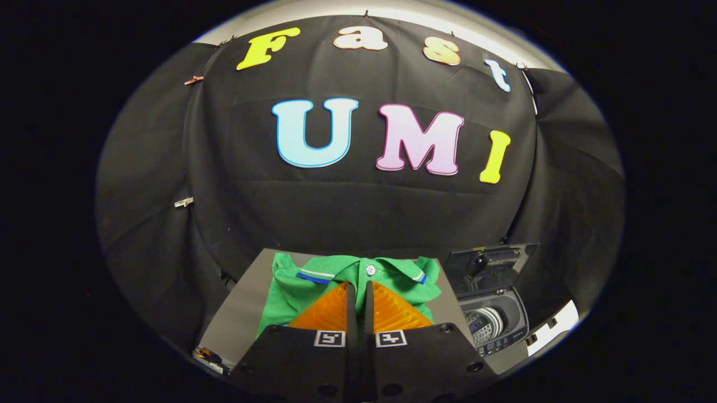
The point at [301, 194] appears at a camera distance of 710mm.
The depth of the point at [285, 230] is 779mm.
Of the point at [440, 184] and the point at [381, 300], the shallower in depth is the point at [381, 300].
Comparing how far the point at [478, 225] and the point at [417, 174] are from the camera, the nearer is the point at [417, 174].
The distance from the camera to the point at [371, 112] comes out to 588mm.
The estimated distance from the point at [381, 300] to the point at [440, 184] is 733mm.
